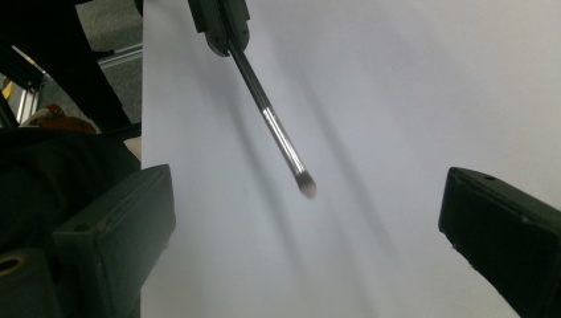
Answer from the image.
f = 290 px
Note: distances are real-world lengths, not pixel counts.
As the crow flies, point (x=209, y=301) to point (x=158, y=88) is 0.191 m.
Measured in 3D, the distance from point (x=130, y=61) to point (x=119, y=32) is 0.230 m.
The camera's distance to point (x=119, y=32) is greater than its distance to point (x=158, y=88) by 1.083 m.
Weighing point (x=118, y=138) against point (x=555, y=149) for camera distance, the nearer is point (x=555, y=149).
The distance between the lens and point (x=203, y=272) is 0.190 m.
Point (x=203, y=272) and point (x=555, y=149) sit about 0.252 m from each other.
